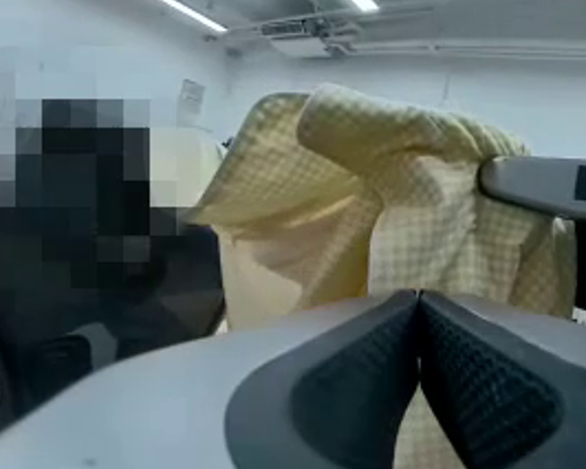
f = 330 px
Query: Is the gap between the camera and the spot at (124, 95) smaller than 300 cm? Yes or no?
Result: No.
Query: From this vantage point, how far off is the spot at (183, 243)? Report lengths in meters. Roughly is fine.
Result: 0.64 m.
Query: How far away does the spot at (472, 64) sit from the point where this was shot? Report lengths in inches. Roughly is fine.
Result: 131 in.
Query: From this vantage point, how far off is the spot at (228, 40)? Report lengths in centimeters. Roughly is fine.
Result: 599 cm.
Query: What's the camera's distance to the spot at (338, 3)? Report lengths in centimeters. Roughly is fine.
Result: 384 cm.
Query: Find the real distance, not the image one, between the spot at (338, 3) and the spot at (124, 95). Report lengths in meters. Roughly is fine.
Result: 3.86 m.
